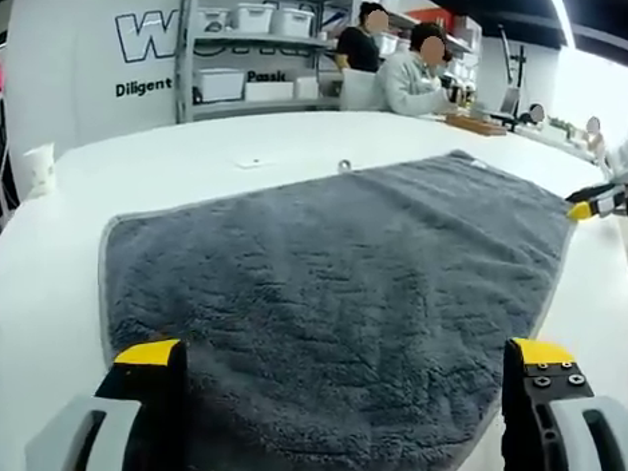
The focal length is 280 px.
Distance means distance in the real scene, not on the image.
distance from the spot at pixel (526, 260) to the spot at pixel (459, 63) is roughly 181.9 inches
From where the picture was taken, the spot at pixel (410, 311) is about 7.4 inches away.
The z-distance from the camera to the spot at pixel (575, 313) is 6.6 inches.
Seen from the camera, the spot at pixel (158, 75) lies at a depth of 76.5 inches.
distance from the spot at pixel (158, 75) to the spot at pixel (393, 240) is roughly 103.6 inches
